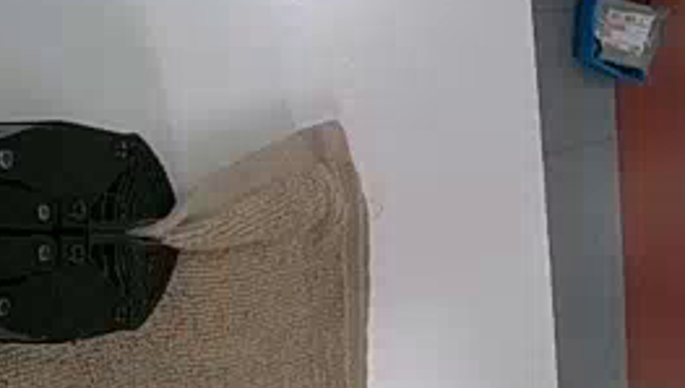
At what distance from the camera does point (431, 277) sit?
0.912 ft

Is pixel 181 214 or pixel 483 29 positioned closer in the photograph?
pixel 181 214

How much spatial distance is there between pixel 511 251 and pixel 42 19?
242 mm

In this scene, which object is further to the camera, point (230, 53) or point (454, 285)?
point (454, 285)

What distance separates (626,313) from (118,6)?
209.5 cm

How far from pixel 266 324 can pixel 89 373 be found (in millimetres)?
66

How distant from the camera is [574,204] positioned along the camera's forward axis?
1720 mm

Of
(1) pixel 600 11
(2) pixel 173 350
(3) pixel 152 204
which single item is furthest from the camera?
(1) pixel 600 11

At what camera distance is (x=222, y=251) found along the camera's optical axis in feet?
0.688

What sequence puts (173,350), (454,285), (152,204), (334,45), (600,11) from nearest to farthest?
(152,204) < (173,350) < (334,45) < (454,285) < (600,11)

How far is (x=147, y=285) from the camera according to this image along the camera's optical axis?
0.178 meters

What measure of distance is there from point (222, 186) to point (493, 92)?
158mm

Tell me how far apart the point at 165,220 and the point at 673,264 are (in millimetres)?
2354

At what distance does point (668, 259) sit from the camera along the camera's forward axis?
207.6cm

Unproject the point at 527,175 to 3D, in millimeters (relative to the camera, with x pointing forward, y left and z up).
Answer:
(313, -104, 10)

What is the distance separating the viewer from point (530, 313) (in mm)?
321

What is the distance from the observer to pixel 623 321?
6.267ft

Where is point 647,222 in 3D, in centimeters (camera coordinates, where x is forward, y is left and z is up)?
(197.4, -109.6, -10.4)

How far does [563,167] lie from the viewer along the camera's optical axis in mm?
1684

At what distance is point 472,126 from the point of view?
28.9 cm

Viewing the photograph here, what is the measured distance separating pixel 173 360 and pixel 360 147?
11.8cm

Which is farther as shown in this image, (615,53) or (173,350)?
(615,53)

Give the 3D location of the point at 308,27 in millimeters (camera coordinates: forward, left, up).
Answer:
(234, 13, 67)
